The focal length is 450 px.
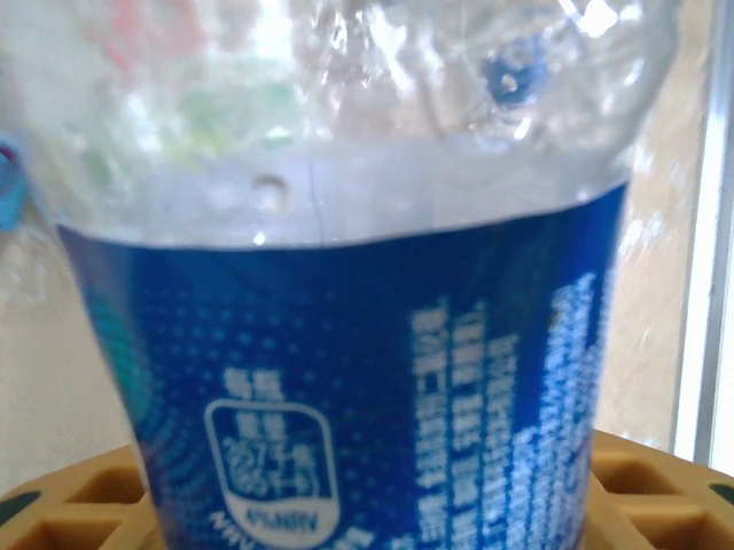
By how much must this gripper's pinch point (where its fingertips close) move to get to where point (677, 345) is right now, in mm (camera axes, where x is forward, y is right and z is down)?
(116, 148, 1)

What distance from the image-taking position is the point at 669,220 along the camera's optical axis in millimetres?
211

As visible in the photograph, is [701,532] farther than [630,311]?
No

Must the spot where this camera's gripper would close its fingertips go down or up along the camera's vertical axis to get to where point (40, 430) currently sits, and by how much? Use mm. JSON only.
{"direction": "down", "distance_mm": 37}

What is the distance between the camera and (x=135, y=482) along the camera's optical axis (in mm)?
71

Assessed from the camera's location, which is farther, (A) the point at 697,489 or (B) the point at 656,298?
(B) the point at 656,298

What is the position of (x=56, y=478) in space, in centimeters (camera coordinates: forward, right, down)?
(6.8, -4.7, 3.2)

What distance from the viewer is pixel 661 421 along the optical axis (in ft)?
0.682

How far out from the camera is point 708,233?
21.0 centimetres

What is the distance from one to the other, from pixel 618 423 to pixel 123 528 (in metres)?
0.217

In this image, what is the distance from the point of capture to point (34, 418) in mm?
200

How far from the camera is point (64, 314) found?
0.202 meters

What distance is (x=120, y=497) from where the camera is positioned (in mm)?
74

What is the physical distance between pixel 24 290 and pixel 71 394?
52mm

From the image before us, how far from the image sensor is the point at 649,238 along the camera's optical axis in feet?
0.691

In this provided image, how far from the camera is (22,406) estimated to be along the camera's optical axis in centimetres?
20.0

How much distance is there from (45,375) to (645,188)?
29.2cm

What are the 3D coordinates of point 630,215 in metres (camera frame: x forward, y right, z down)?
(0.211, 0.127, -0.027)

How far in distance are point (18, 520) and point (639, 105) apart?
25.5 centimetres

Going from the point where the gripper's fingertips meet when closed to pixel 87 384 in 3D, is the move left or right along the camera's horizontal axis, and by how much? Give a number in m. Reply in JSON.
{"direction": "left", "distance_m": 0.126}

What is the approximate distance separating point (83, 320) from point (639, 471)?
0.216 m

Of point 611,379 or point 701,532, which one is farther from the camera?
point 611,379

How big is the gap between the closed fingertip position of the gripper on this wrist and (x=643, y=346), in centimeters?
17.5

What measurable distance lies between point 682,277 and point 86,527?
0.245m

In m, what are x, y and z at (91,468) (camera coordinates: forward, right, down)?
(0.072, -0.044, 0.032)
